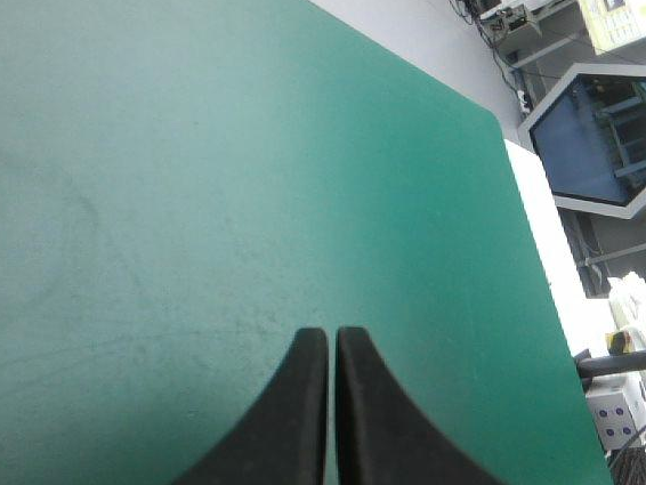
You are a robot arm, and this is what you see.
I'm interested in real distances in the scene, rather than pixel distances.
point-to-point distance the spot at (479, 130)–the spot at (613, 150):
127.0 inches
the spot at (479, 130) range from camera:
34.2 inches
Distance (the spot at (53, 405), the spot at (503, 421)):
19.4 inches
